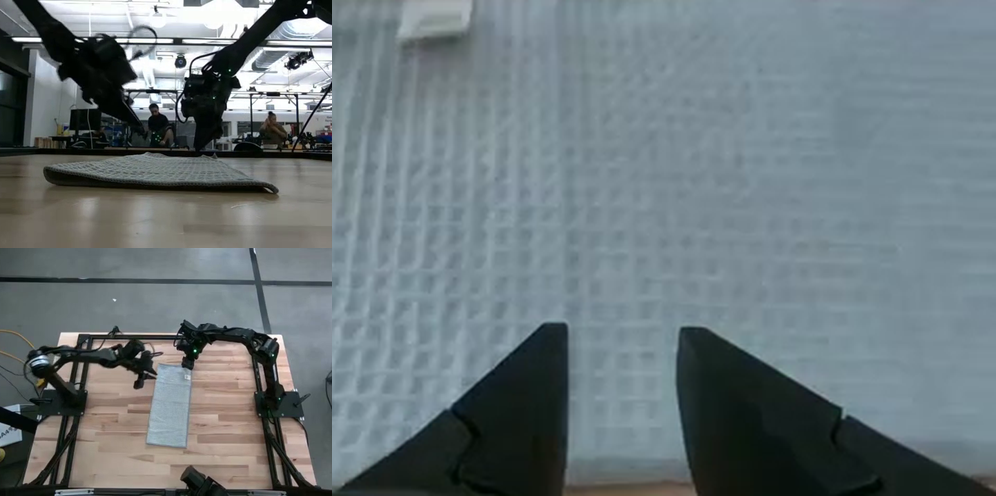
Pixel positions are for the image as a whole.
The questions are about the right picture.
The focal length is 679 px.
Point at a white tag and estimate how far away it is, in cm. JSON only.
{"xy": [435, 21], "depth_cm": 24.3}
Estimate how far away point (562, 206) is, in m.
0.205
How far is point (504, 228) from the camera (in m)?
0.201
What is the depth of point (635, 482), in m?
0.166
